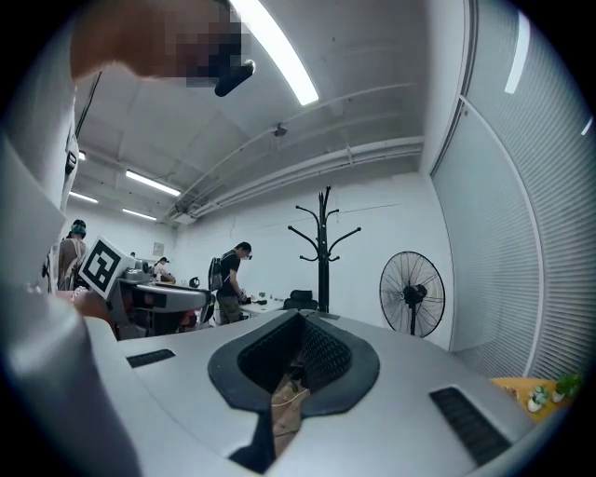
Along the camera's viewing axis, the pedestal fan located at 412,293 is 0.98 metres out.
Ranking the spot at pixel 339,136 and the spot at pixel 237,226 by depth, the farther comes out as the spot at pixel 237,226.
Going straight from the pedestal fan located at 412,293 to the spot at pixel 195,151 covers 4.21 metres.
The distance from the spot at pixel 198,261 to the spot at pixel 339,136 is 4.67 metres.
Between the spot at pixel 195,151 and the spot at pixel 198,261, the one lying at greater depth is the spot at pixel 198,261.
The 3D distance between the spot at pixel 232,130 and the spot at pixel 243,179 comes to 1.08 metres.
